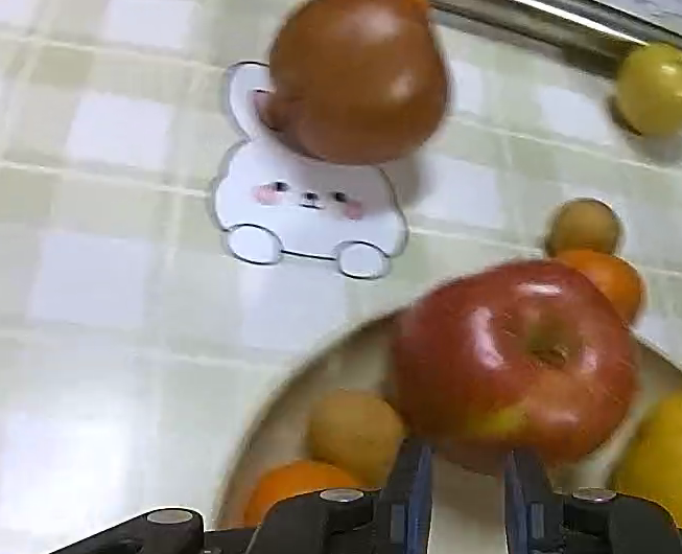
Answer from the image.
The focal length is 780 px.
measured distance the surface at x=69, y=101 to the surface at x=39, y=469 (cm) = 14
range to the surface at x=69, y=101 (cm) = 27
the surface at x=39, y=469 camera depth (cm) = 20
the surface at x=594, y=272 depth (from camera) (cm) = 26
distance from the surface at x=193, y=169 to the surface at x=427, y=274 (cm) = 9
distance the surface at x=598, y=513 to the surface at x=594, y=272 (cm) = 17
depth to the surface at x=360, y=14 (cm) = 25
